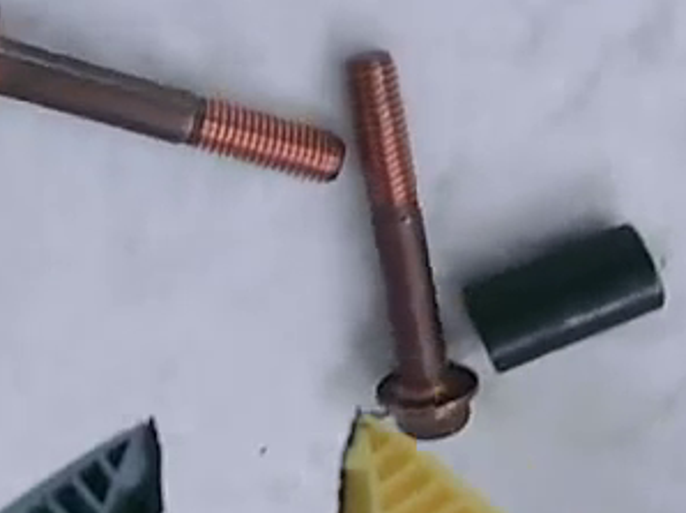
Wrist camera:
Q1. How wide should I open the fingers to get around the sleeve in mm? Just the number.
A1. 19

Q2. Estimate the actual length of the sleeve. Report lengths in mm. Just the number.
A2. 34

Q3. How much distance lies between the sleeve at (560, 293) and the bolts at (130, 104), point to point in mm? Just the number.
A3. 87

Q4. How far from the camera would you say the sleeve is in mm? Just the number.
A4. 195

